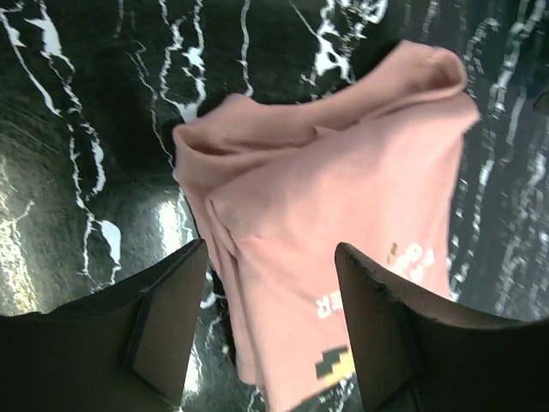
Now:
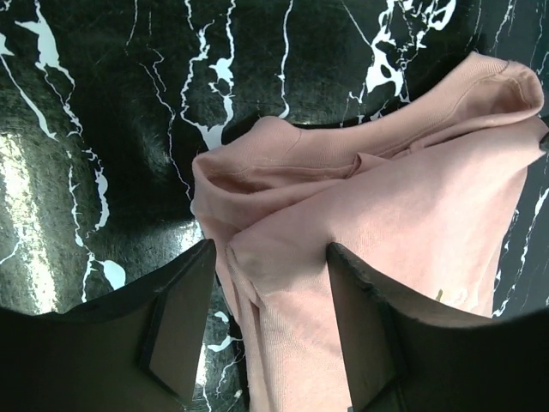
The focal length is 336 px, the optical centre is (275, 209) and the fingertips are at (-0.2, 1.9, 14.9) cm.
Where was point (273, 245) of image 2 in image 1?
[242, 194]
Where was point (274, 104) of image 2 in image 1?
[239, 85]
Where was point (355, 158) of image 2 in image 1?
[311, 130]
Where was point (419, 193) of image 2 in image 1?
[367, 157]
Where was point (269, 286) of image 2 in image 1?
[244, 232]
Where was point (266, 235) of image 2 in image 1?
[238, 188]
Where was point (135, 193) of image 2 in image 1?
[126, 161]
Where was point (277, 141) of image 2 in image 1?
[243, 115]
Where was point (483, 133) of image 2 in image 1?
[420, 107]
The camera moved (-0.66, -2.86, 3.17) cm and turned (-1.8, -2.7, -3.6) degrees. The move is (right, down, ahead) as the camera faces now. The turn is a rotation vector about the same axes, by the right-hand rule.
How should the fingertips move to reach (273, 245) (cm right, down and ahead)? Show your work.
Same point in image 1: (242, 194)
Lens distortion: small
With the camera's turn undone = (242, 194) rotated by (1.8, 2.7, 3.6) degrees = (259, 182)
Parallax in y = 182 - 245 = -63 px
Pixels from centre = 182 - 209 = -27 px
Depth = (focal length * move down - pixels from centre * move ahead) / parallax = (336 * (-2.86) - (-27) * 3.17) / (-63) = (-960.96 - (-85.59)) / (-63) = -875.37 / (-63) = 13.9 cm
Right of the camera = (x - centre x) * depth / focal length = (273 - 275) * 13.9 / 336 = -0.1 cm
Down from the camera = (y - centre y) * depth / focal length = (245 - 209) * 13.9 / 336 = 1.5 cm
Offset = (right, down, depth) - fingertips = (-0.1, 1.5, 13.9) - (-0.2, 1.9, 14.9) = (0.1, -0.4, -1.0) cm
Between the fingers? maybe
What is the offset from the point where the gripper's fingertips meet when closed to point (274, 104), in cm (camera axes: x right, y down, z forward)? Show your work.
Same point in image 1: (239, 85)
Lens distortion: small
With the camera's turn undone = (239, 85) rotated by (1.8, 2.7, 3.6) degrees = (263, 72)
Parallax in y = 72 - 104 = -32 px
Pixels from centre = 72 - 209 = -137 px
Depth = (focal length * move down - pixels from centre * move ahead) / parallax = (336 * (-2.86) - (-137) * 3.17) / (-32) = (-960.96 - (-434.29)) / (-32) = -526.67 / (-32) = 16.5 cm
Right of the camera = (x - centre x) * depth / focal length = (274 - 275) * 16.5 / 336 = 0.0 cm
Down from the camera = (y - centre y) * depth / focal length = (104 - 209) * 16.5 / 336 = -5.2 cm
Offset = (right, down, depth) - fingertips = (0.0, -5.2, 16.5) - (-0.2, 1.9, 14.9) = (0.2, -7.1, 1.6) cm
Between the fingers? no
